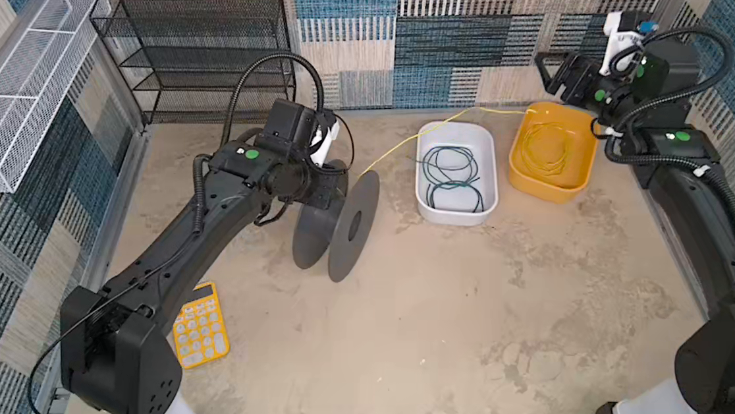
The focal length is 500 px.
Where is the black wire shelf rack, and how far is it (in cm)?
(189, 49), 112.3 cm
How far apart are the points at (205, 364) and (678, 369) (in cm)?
68.9
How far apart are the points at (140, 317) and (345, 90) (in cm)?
87.3
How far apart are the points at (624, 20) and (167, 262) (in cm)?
66.5
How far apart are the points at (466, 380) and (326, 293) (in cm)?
28.6
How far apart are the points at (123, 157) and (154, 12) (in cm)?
36.7
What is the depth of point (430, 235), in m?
1.01
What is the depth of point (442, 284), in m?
0.95
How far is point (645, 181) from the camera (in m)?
0.60
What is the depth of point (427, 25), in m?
1.11
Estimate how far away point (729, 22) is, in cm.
90.1
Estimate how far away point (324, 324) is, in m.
0.89
